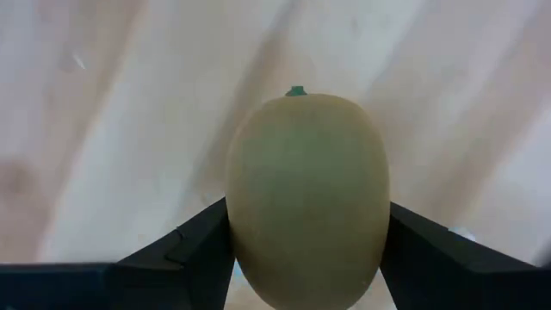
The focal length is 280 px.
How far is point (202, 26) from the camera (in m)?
0.107
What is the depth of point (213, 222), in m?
0.079
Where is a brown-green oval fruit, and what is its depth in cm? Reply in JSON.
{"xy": [306, 198], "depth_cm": 7.5}
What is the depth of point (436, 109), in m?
0.127
